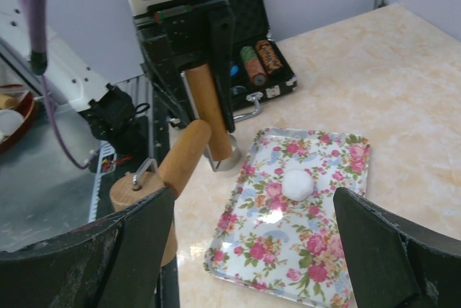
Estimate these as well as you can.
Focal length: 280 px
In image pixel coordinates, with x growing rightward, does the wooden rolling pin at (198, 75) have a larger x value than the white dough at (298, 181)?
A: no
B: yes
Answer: A
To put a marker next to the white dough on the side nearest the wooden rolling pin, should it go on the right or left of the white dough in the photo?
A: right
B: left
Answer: B
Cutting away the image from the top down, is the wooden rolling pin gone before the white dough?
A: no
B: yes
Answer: B
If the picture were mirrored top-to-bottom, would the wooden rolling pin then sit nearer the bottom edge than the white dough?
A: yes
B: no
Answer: A
